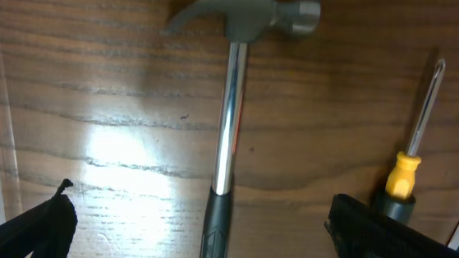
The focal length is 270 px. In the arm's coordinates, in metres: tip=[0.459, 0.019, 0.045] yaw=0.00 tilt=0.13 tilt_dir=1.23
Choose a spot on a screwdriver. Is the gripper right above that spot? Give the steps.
Screwdriver: pixel (394, 203)
Where the gripper would land: (195, 152)
Gap right in the picture ~ 0.109 m
Gap up in the picture ~ -0.024 m
Picture right, in the arm's axes = (cos(yaw), sin(yaw)) = (cos(0.00), sin(0.00)) = (1.000, 0.000)
Picture up, in the arm's axes = (-sin(yaw), cos(yaw)) = (0.000, 1.000)
Move = gap right * picture right + gap up * picture up = 0.109 * (1.000, 0.000) + (-0.024) * (0.000, 1.000) = (0.109, -0.024) m
New position = tip + move = (0.459, 0.019) + (0.109, -0.024) = (0.568, -0.005) m
Distance to move = sqrt(0.109**2 + (-0.024)**2) = 0.112 m
Lined up (within 0.02 m)? 0.112 >= 0.02, so no
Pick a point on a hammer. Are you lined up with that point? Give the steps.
Hammer: pixel (255, 13)
Where the gripper would land: (195, 152)
Gap right in the picture ~ 0.025 m
Gap up in the picture ~ 0.071 m
Picture right, in the arm's axes = (cos(yaw), sin(yaw)) = (cos(0.00), sin(0.00)) = (1.000, 0.000)
Picture up, in the arm's axes = (-sin(yaw), cos(yaw)) = (0.000, 1.000)
Move = gap right * picture right + gap up * picture up = 0.025 * (1.000, 0.000) + 0.071 * (0.000, 1.000) = (0.025, 0.071) m
New position = tip + move = (0.459, 0.019) + (0.025, 0.071) = (0.484, 0.090) m
Distance to move = sqrt(0.025**2 + 0.071**2) = 0.075 m
Lined up (within 0.02 m)? 0.075 >= 0.02, so no
